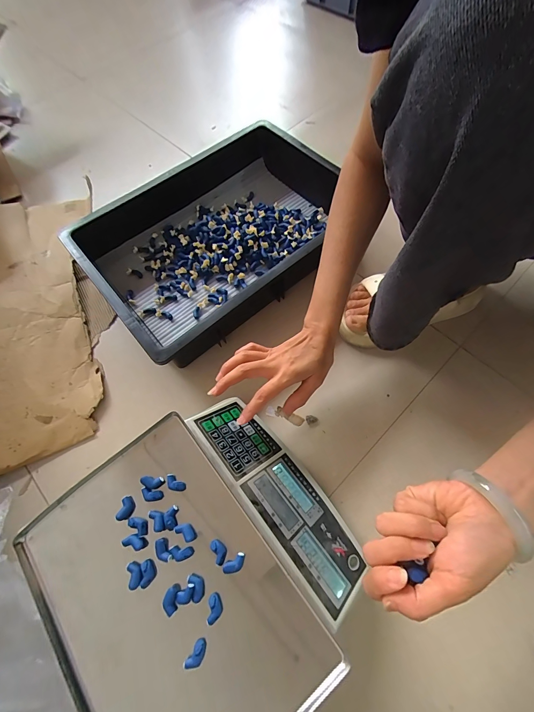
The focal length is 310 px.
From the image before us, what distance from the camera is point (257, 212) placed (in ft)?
1.958

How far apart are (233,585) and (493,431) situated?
39.4 centimetres

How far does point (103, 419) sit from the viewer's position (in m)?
0.476

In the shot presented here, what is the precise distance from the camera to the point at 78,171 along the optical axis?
0.797m

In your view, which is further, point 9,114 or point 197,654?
point 9,114

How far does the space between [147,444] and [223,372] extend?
11.7 cm

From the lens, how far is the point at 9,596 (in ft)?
1.203

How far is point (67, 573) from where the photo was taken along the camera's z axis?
0.302 metres

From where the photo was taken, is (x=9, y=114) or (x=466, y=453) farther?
(x=9, y=114)

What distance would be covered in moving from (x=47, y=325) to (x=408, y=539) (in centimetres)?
60.9

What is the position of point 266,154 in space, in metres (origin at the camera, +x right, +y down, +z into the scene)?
(-0.002, -0.408, 0.626)

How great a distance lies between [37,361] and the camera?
51.2 cm

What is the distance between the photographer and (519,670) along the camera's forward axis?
347 mm

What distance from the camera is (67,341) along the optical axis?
531 mm

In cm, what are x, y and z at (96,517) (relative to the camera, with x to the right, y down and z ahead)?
(-17.7, 16.8, 32.2)

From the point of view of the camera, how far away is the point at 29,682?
1.134 ft

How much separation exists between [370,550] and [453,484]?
83 mm

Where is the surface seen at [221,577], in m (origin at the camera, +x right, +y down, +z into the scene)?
(-0.044, 0.215, 0.301)

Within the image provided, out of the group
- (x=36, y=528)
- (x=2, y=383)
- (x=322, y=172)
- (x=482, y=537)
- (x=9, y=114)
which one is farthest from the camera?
(x=9, y=114)

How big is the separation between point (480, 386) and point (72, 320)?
0.685 meters

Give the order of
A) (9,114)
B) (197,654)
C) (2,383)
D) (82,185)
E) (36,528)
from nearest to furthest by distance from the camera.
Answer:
1. (197,654)
2. (36,528)
3. (2,383)
4. (82,185)
5. (9,114)

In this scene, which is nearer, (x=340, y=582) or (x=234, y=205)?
(x=340, y=582)

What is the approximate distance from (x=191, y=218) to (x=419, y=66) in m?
0.567
